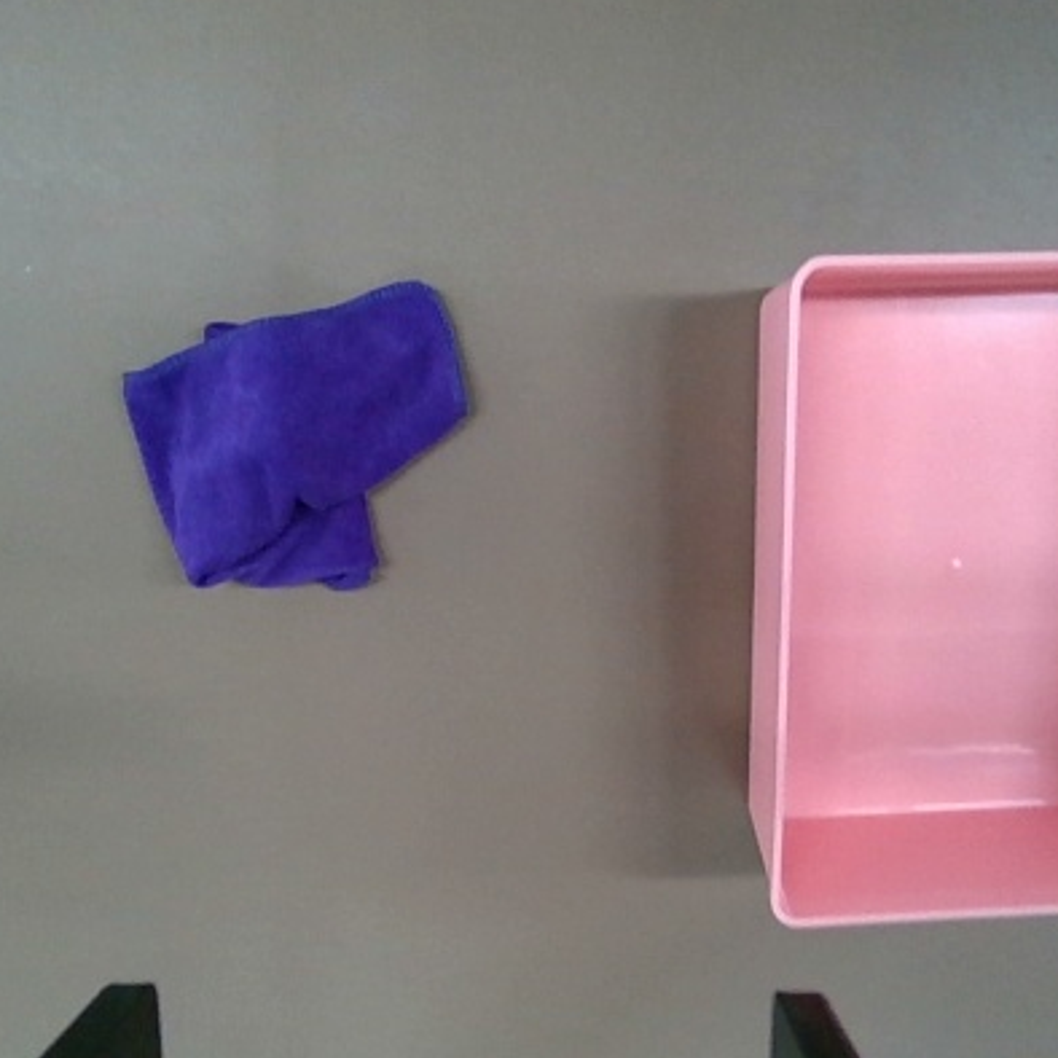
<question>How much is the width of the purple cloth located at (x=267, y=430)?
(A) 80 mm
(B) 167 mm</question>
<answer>(B) 167 mm</answer>
